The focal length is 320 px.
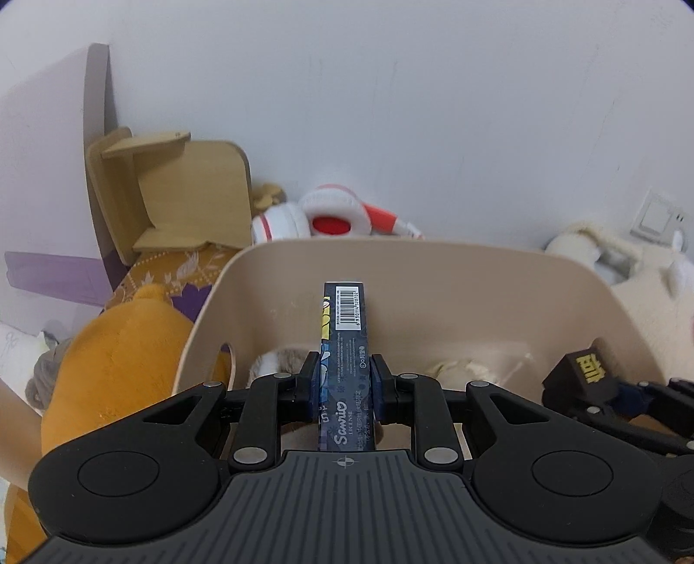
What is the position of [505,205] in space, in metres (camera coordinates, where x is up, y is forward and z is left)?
(0.100, 0.372, -0.206)

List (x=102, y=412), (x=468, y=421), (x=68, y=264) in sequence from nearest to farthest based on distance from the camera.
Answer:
(x=468, y=421) → (x=102, y=412) → (x=68, y=264)

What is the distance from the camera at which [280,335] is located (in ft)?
0.817

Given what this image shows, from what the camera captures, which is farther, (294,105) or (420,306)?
(294,105)

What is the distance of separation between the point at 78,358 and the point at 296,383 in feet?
0.489

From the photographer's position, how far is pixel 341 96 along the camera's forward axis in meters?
0.306

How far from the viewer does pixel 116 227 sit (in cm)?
33.3

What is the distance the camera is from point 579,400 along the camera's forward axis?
138 millimetres

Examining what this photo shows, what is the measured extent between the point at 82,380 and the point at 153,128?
33.7 centimetres

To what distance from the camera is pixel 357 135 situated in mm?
335

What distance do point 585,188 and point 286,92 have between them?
39.8cm

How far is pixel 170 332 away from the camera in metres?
0.171

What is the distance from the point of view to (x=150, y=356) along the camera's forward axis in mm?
153

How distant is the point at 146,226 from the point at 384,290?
1.167 ft

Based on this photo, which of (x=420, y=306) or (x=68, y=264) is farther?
(x=68, y=264)

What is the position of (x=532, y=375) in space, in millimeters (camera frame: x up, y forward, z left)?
(-88, 264, -179)

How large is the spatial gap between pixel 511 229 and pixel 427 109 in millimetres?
198

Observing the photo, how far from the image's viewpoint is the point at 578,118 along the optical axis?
0.277 meters

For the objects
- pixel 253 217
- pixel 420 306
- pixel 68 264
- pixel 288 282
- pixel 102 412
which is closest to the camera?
pixel 102 412

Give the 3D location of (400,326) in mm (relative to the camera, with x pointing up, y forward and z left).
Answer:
(-35, 265, -45)

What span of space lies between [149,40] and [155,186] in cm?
19.3

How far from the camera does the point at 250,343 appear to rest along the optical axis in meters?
0.223

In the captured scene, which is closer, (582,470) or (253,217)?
(582,470)
